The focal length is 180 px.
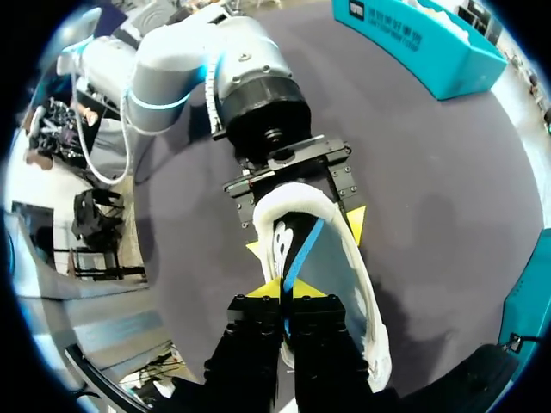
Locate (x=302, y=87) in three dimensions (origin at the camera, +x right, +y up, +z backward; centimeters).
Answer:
(2.4, 20.1, -24.2)

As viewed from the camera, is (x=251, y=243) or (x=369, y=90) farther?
(x=369, y=90)

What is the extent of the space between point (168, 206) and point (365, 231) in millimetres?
311

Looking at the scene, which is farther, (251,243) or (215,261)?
(215,261)

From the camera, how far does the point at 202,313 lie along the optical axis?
9.04 inches

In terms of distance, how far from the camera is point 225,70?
153mm

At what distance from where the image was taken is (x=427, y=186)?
18.5cm

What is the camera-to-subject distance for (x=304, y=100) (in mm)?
115

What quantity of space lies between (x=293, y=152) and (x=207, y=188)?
156mm

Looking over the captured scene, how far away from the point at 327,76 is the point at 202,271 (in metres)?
0.370

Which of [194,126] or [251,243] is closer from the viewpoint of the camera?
[251,243]

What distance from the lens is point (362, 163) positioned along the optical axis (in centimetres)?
20.9

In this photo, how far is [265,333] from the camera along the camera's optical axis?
6.7cm

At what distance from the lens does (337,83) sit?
0.230 meters

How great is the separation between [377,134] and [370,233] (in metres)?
0.133

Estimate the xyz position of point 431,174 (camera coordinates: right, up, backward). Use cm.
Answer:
(19.5, 5.1, -18.4)

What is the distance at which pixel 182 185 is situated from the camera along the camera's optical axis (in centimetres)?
26.8

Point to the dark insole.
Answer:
[289, 245]
